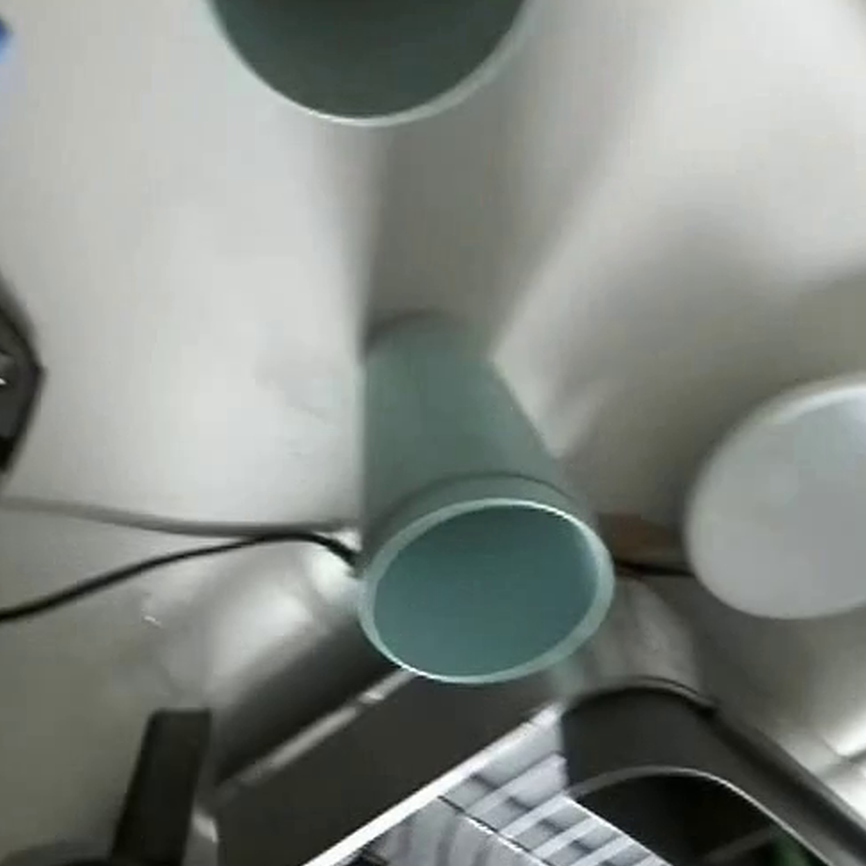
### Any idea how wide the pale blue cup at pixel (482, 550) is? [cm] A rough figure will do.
8 cm

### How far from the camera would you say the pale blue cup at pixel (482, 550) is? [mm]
501 mm

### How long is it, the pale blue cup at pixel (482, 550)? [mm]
124 mm

